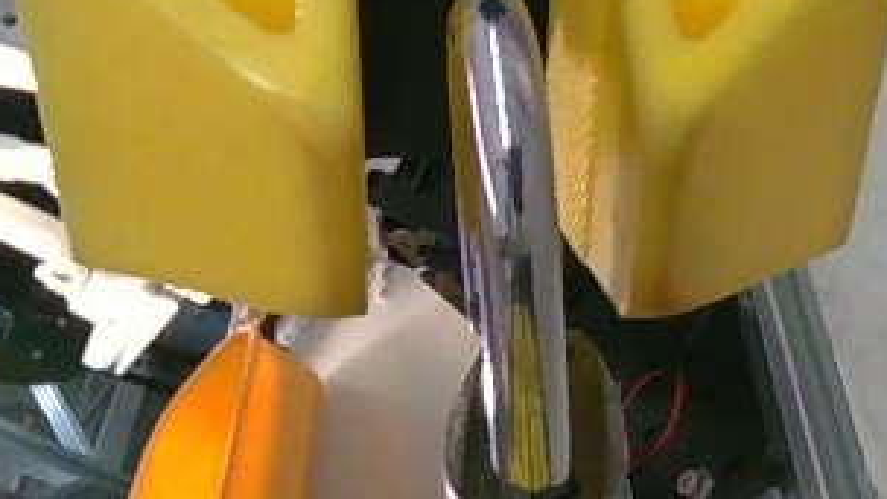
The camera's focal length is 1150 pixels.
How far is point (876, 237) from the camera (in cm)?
42.2
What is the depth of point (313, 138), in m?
0.068
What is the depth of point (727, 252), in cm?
8.0
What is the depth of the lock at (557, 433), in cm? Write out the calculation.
True size ≈ 1.2 cm
Edges: (450, 433), (622, 433)
Size in pixels = 622 − 450 = 172 px
Depth = focal length × true size ÷ size in pixels = 1150 × 1.2 ÷ 172 = 8.0 cm
